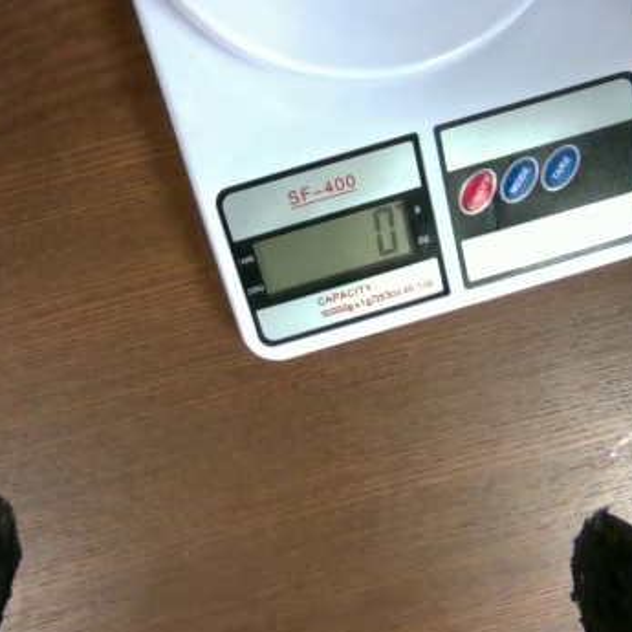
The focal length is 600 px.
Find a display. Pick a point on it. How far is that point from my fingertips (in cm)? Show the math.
Where the fingertips would meet: pixel (301, 541), depth ≈ 9.5 cm
Display: pixel (356, 240), depth ≈ 20.0 cm
Ahead = object depth - fingertip depth = 20.0 - 9.5 = 10.5 cm
Right of the fingertips ≈ 1.7 cm
Down from the fingertips ≈ -6.4 cm
Straight-line distance = √(ahead² + right² + down²) = √(10.5² + 1.7² + (-6.4)²) = 12.4 cm
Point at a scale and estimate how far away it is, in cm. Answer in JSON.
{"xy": [418, 134], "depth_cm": 19.1}
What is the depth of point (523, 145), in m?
0.195
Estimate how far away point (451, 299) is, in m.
0.209
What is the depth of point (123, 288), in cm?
21.7
